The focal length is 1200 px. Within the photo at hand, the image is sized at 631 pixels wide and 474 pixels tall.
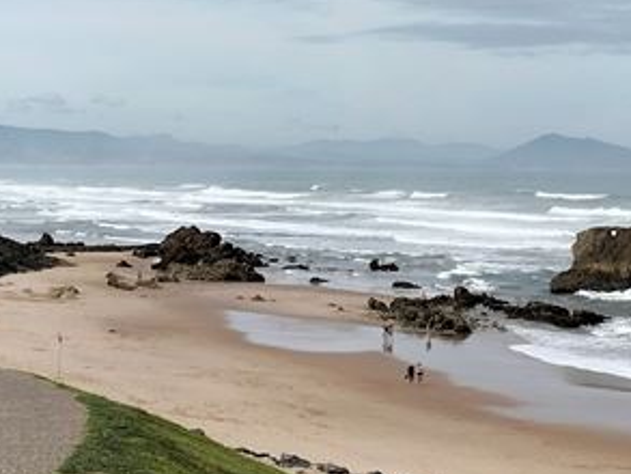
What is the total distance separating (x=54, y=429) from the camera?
12195 mm

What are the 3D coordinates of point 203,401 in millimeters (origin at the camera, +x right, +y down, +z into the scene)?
(-2244, 3306, 24072)

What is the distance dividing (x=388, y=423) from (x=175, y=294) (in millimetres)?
23270

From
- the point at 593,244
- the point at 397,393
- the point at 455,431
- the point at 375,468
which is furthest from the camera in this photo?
the point at 593,244

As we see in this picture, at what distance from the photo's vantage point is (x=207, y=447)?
47.6 feet

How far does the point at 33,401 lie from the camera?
14155 millimetres

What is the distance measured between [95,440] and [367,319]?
92.4ft

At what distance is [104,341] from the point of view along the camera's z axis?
105 feet

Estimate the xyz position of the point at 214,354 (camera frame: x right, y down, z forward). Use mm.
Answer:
(-2595, 3016, 30844)

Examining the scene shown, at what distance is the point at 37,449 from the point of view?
11.1m

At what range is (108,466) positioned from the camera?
1037 cm

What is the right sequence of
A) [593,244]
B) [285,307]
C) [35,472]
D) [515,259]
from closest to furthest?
[35,472] → [285,307] → [593,244] → [515,259]

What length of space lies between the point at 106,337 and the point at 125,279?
15.6 m

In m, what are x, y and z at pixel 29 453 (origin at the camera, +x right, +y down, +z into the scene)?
(-2.57, 1.95, 10.84)

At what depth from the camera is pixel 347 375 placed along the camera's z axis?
2868 centimetres

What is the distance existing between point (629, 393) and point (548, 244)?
47047 millimetres

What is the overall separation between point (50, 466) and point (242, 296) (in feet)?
115

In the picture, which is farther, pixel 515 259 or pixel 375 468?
pixel 515 259

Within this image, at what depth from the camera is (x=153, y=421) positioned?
582 inches

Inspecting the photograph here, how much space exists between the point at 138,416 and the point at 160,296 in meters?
30.3

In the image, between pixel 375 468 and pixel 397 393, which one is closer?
pixel 375 468

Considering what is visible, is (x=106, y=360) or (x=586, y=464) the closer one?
(x=586, y=464)

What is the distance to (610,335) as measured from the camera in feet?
120
